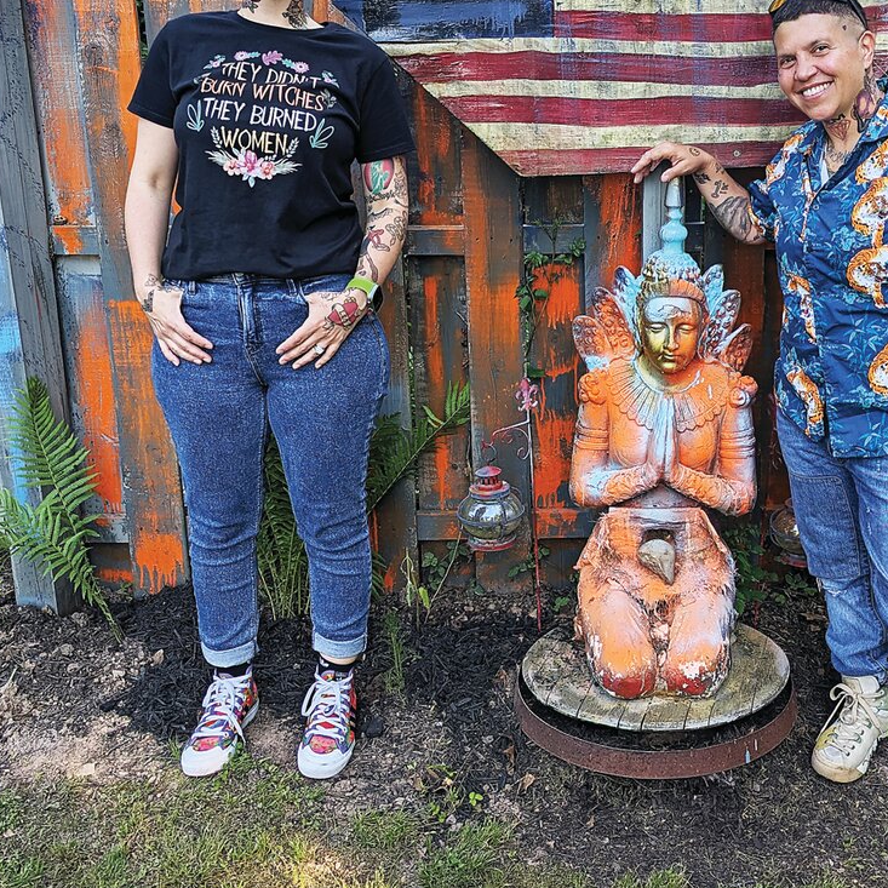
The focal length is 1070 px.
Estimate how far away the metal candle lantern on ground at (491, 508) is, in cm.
299.8
